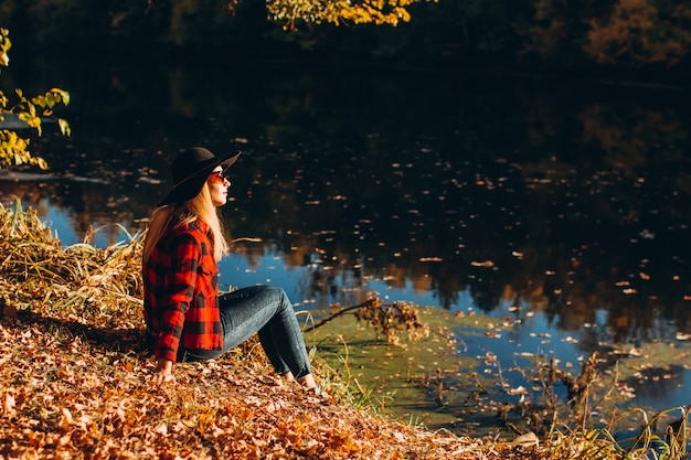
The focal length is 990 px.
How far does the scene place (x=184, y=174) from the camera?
17.2ft

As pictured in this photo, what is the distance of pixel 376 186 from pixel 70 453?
1570 centimetres

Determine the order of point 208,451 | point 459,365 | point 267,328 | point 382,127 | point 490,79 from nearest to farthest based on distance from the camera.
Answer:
1. point 208,451
2. point 267,328
3. point 459,365
4. point 382,127
5. point 490,79

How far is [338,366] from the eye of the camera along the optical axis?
9109 mm

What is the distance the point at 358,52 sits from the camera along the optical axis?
179 ft

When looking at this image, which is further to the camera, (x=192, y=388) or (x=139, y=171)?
(x=139, y=171)

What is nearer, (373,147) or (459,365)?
(459,365)

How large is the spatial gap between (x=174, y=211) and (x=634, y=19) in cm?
4024

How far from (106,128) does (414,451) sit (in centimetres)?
2329

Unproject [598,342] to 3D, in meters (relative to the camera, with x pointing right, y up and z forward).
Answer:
(2.72, -1.21, 10.61)

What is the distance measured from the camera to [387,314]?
9.45 metres

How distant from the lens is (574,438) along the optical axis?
575cm

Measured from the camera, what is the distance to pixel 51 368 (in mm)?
5285

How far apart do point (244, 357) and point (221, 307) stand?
1134mm

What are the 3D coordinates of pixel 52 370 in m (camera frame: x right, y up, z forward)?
(-1.57, -0.75, 5.29)

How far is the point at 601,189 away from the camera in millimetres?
20047

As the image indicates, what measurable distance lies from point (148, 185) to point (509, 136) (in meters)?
12.7

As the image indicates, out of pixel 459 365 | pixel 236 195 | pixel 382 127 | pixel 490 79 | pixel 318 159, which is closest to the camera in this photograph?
pixel 459 365

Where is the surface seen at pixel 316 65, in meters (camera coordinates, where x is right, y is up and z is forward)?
(-1.64, 9.20, 55.34)

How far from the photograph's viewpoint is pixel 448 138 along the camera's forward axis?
2736 centimetres

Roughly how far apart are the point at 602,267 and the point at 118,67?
40.4 meters

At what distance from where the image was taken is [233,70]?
5244 centimetres

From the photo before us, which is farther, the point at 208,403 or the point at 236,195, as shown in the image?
the point at 236,195
